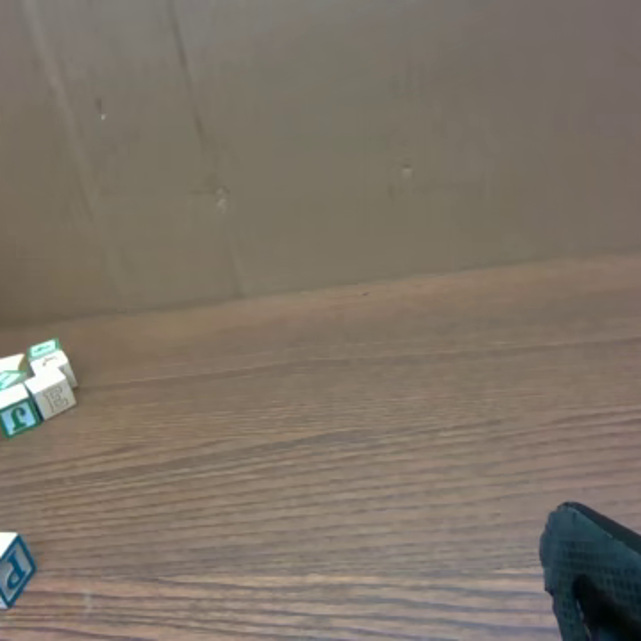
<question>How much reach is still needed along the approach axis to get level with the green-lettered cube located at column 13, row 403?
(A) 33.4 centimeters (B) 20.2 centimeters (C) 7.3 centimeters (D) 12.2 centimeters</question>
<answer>(A) 33.4 centimeters</answer>
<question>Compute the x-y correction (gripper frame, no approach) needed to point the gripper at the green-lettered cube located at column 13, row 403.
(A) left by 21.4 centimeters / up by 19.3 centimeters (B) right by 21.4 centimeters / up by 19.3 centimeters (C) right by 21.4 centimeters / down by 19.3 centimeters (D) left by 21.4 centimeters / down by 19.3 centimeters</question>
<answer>(D) left by 21.4 centimeters / down by 19.3 centimeters</answer>
